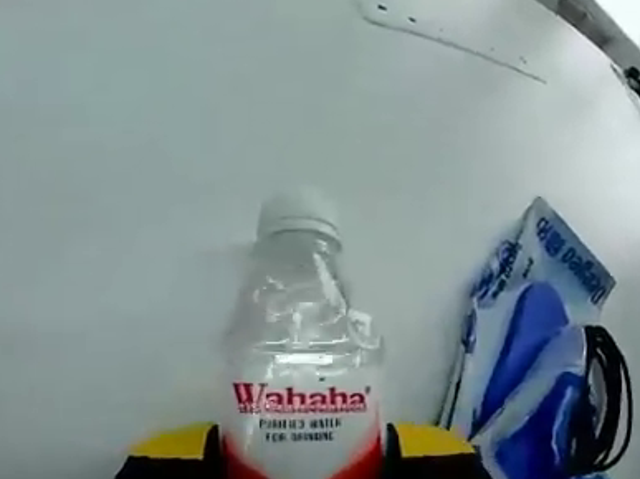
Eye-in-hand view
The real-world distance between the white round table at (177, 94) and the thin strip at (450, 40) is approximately 293 millimeters.
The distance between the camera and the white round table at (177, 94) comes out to 182 millimeters.
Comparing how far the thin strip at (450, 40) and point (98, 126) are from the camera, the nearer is point (98, 126).
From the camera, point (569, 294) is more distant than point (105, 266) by 67 millimeters.
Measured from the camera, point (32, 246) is 124 millimeters away.
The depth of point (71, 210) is 137 millimeters.
